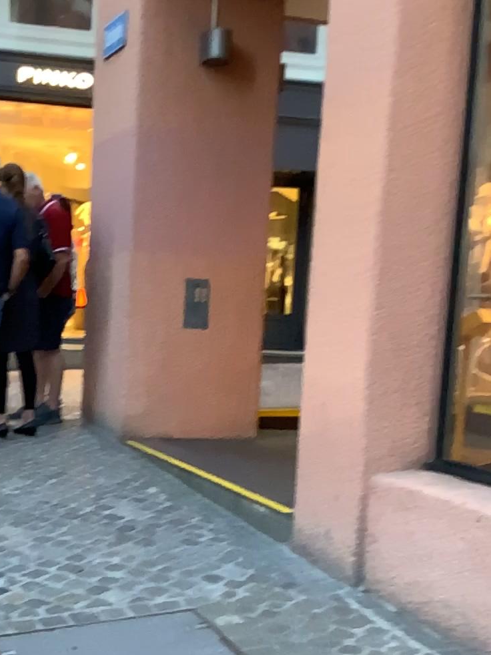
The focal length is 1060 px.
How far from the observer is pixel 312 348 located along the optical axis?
413cm

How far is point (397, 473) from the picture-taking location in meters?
3.80

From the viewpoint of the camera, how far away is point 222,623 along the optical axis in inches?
133

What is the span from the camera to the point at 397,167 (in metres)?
3.88

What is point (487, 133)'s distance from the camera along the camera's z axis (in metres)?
3.90

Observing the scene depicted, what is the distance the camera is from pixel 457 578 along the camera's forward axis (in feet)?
11.0

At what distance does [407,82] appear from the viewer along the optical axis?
3875 mm

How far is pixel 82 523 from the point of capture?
4440 millimetres

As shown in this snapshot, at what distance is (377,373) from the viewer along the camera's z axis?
391 cm
